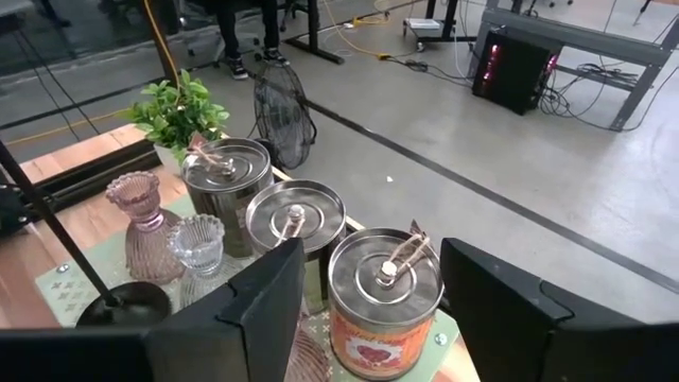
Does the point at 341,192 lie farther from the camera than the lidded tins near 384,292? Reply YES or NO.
YES
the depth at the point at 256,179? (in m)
approximately 0.29 m
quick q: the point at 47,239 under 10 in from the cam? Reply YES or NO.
NO
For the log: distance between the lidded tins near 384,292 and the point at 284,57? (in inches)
approximately 129 in
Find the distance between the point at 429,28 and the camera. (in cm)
approximately 321 cm
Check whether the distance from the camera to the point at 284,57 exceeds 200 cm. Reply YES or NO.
YES
